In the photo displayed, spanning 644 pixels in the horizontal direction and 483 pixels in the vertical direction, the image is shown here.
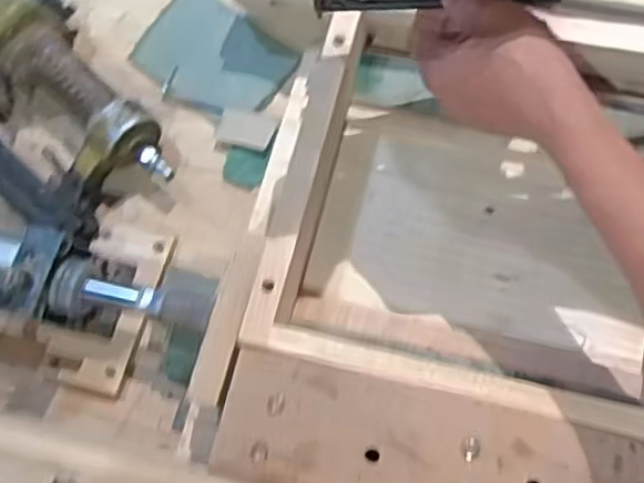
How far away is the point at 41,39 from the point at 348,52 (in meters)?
0.27

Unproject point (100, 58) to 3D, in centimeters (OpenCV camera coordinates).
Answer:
(-19.0, -16.1, 64.5)

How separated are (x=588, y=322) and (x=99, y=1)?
1.666ft

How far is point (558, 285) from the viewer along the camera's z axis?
1.699 ft

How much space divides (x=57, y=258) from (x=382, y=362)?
23.2 centimetres

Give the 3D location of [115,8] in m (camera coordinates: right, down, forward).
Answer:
(-0.184, -0.213, 0.667)

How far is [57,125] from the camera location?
643mm

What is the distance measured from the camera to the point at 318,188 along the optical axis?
1.694ft

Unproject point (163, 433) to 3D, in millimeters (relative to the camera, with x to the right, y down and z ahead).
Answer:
(-111, 137, 553)

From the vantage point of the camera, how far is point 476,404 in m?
0.45

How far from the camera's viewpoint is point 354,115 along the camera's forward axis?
1.874 feet

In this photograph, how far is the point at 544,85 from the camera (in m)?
0.39

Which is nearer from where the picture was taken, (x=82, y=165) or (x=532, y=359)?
(x=532, y=359)

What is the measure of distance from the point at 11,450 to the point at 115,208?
0.662 ft

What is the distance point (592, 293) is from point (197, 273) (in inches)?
11.85

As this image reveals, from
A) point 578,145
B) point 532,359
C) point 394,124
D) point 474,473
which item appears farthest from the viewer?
point 394,124

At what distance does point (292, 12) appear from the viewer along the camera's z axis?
0.59 metres

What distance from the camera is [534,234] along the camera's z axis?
1.738 feet

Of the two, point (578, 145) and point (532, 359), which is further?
point (532, 359)

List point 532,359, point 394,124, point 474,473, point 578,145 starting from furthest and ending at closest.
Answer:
point 394,124, point 532,359, point 474,473, point 578,145

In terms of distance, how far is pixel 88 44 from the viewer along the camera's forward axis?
0.65 metres

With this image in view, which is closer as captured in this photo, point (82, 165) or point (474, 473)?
point (474, 473)
